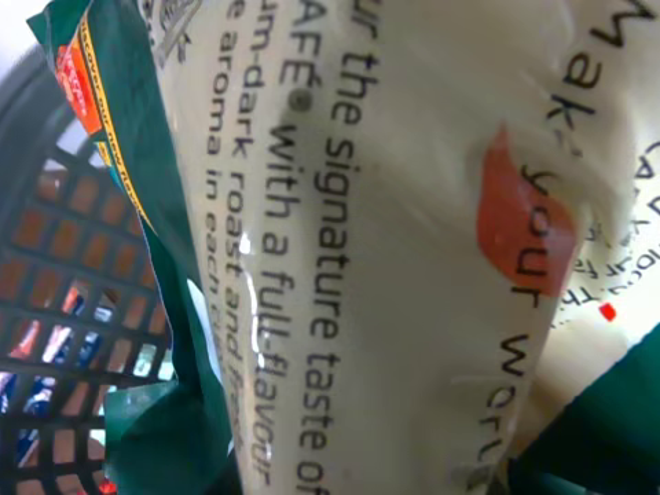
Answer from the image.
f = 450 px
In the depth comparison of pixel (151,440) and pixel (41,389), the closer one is pixel (151,440).
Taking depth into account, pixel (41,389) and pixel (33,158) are 6.1 in apart.
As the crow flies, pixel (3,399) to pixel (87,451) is 2.9 in.
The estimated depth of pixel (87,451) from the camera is 13.3 in.
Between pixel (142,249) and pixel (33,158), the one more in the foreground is pixel (33,158).
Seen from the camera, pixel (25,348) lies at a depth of 12.0 in.
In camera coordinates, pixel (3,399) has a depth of 11.7 in.
